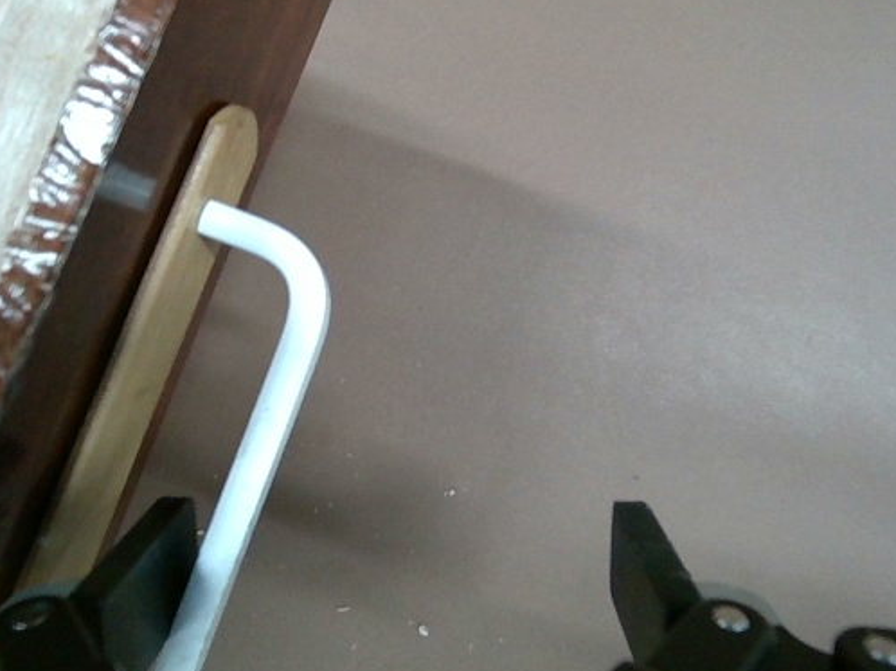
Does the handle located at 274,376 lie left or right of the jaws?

left

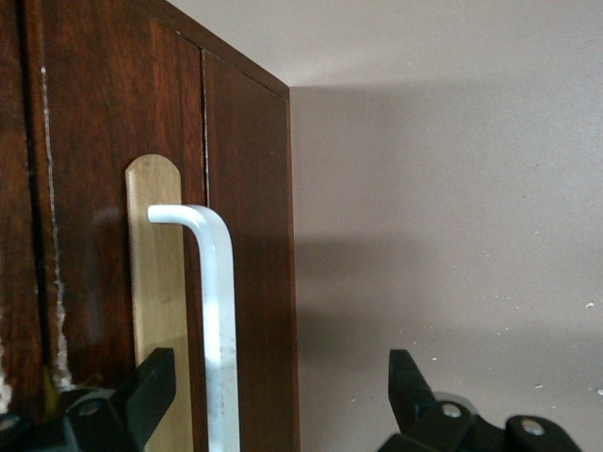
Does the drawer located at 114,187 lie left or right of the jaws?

left

